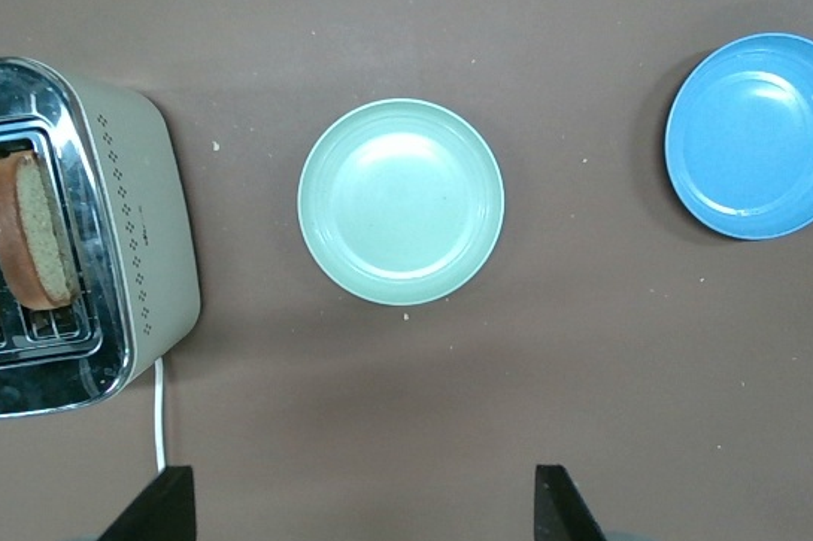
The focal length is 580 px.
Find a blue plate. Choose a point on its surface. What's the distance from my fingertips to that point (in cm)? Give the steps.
Where the fingertips would meet: pixel (366, 478), depth ≈ 16.4 cm
Blue plate: pixel (764, 127), depth ≈ 57.0 cm
Forward = object depth − fingertip depth = 57.0 − 16.4 = 40.6 cm
Right of the fingertips ≈ 37.0 cm
Down from the fingertips ≈ -19.4 cm
Straight-line distance = √(forward² + right² + down²) = √(40.6² + 37.0² + (-19.4)²) = 58.3 cm
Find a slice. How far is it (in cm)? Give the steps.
Location: (26, 219)
Opposite edges: (8, 157), (48, 308)
Apparent span = √((48 − 8)² + (308 − 157)²) = 156 px
Real span ≈ 9.9 cm
Depth = focal length × real span / apparent span = 580 × 9.9 / 156 = 36.8 cm
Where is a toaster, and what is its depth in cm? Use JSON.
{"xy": [15, 364], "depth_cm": 40.7}
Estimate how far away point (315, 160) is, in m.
0.550
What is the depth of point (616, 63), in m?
0.564
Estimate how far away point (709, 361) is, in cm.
61.6
